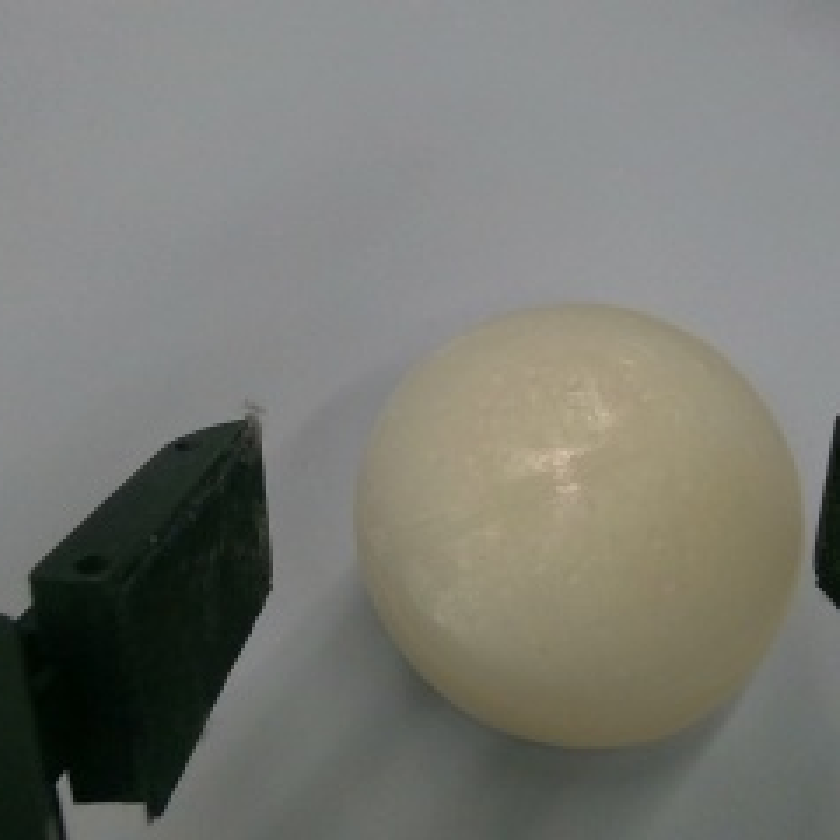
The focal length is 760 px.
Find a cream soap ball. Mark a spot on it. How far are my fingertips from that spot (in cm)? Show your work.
Where the fingertips would meet: pixel (530, 470), depth ≈ 11.4 cm
Cream soap ball: pixel (579, 523), depth ≈ 10.4 cm
Ahead = object depth - fingertip depth = 10.4 - 11.4 = -1.0 cm
Right of the fingertips ≈ 0.6 cm
Down from the fingertips ≈ 0.7 cm
Total distance = √(ahead² + right² + down²) = √((-1.0)² + 0.6² + 0.7²) = 1.4 cm
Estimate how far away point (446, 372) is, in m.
0.12
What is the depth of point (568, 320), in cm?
11.8
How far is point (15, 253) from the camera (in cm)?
16.8
